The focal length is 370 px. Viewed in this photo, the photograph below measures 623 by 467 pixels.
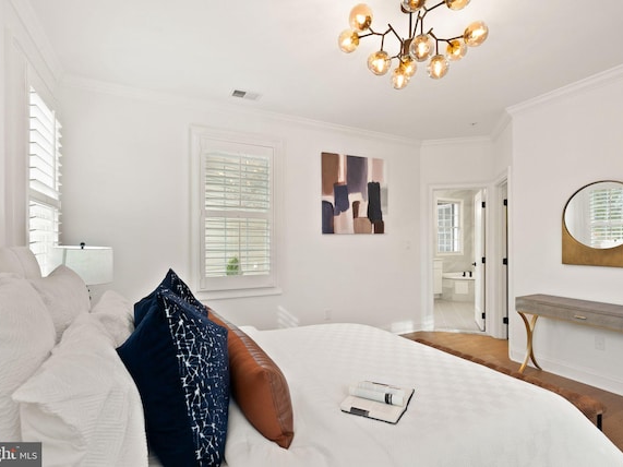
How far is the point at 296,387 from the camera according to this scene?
1604 millimetres

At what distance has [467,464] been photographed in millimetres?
1188

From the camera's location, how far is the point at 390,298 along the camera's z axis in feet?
16.2

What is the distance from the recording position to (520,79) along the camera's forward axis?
10.5 feet

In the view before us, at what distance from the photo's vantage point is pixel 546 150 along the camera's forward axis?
143 inches

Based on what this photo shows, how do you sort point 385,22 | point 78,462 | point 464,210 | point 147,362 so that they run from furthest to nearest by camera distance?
point 464,210
point 385,22
point 147,362
point 78,462

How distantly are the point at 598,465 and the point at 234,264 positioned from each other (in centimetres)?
313

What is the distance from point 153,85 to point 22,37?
3.66 feet

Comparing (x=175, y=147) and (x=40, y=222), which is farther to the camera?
(x=175, y=147)

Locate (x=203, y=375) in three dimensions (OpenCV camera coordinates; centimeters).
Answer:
(-32, 43, 112)

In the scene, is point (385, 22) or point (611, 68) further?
point (611, 68)

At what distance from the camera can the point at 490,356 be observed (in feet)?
13.4

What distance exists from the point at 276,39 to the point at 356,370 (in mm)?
2187

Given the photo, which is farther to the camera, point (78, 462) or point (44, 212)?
point (44, 212)

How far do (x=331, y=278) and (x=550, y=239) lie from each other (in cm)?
231

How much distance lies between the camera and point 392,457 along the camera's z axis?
44.8 inches

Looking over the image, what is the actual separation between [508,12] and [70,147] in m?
3.44

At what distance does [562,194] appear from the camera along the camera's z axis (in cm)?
351

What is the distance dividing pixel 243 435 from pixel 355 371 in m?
0.75

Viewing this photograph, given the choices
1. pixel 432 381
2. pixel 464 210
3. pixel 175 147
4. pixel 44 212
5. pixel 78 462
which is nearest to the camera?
pixel 78 462

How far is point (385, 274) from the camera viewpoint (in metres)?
4.90

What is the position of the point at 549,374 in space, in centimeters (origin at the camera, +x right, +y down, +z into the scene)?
(225, 134, 353)

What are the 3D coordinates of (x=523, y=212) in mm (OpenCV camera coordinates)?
(2209, -222, 3890)
